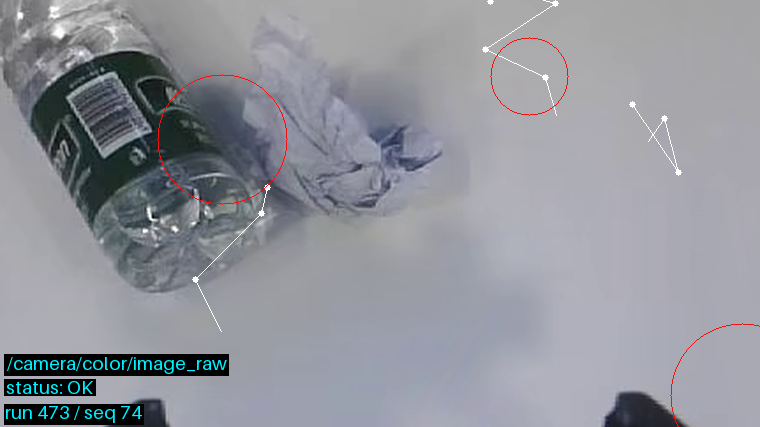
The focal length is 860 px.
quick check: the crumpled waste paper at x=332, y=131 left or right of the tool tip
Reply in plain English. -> The lateral correction needed for the crumpled waste paper at x=332, y=131 is to the left.
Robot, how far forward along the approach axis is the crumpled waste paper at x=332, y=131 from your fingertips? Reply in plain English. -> Looking down the gripper's axis, the fingertips are behind the crumpled waste paper at x=332, y=131 by 202 millimeters.
